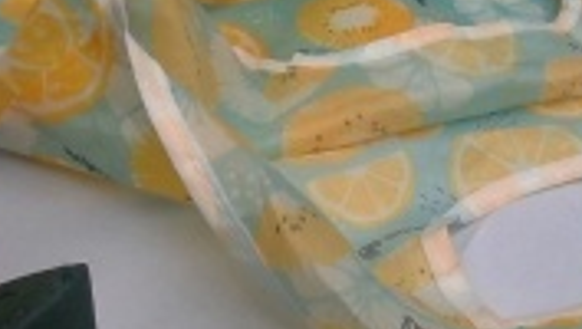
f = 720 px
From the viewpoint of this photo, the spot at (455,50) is 27.4 centimeters away.
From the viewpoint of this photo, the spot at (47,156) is 22.8 centimeters away.
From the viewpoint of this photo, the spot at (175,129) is 17.9 centimeters away.
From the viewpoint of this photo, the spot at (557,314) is 19.2 centimeters away.
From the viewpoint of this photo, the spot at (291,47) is 27.3 centimeters away.
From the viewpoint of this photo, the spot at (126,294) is 19.5 centimeters away.
